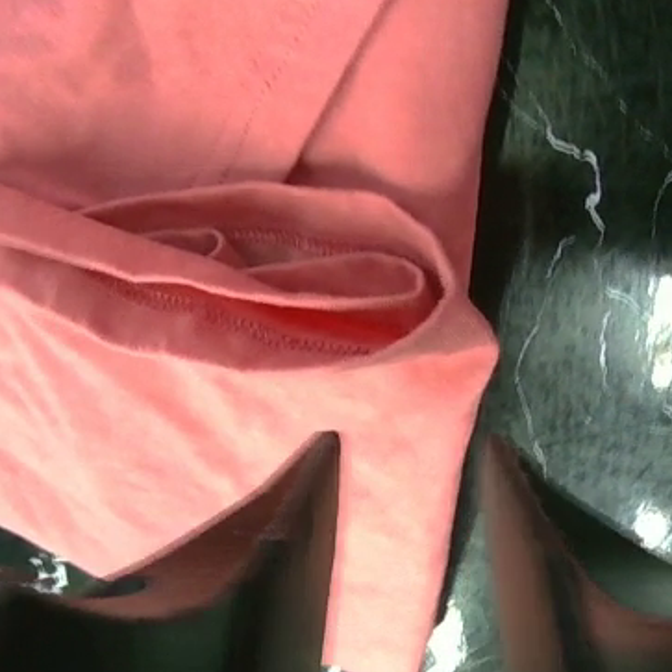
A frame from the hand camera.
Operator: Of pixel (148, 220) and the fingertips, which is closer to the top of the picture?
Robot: pixel (148, 220)
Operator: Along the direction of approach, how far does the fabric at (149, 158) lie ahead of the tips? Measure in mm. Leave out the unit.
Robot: 77
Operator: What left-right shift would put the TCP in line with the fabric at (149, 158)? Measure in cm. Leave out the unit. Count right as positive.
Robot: -6.7
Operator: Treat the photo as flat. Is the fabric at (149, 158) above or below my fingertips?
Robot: above
